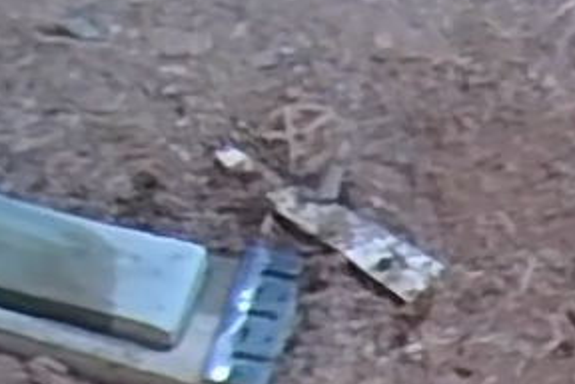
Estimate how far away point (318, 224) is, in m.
0.681
